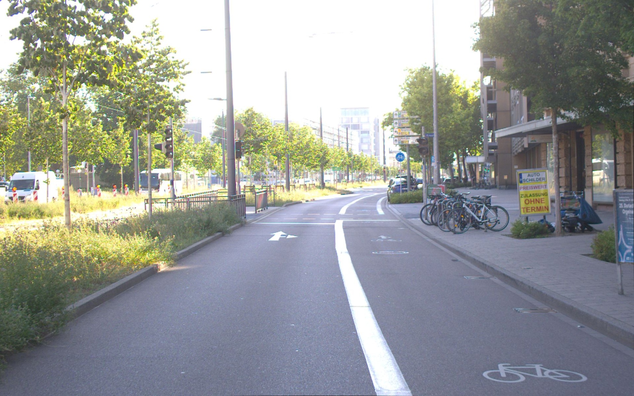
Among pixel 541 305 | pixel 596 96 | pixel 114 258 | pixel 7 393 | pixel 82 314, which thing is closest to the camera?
pixel 7 393

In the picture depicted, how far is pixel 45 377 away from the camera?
8765 millimetres

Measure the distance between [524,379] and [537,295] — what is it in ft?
22.2

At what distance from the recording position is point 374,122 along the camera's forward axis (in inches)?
2922

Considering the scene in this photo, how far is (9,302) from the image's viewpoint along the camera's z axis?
33.8 feet

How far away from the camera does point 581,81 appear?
2713cm

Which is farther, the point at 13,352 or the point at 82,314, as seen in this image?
the point at 82,314

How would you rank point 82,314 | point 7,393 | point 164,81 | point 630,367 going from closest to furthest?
point 7,393, point 630,367, point 82,314, point 164,81

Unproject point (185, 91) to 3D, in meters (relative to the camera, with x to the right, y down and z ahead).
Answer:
(-3.38, -2.66, 29.59)

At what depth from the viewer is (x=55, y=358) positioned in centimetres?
958

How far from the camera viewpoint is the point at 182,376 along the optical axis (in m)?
8.97

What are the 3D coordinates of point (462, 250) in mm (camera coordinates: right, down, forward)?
(3194, 1212, 24434)

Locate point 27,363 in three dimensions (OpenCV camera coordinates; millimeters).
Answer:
(-2370, 1395, 9347)

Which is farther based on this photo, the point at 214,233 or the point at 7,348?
the point at 214,233

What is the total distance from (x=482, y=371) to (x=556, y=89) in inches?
734

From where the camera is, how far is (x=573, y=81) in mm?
26600

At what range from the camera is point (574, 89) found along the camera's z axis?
26834 millimetres

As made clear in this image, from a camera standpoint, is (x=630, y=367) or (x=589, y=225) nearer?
(x=630, y=367)

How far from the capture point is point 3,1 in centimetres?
1894

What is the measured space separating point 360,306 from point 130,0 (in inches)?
313

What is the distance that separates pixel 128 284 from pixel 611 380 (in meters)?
7.94

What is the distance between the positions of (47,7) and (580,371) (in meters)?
12.7

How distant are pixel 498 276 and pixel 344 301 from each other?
4.64 metres
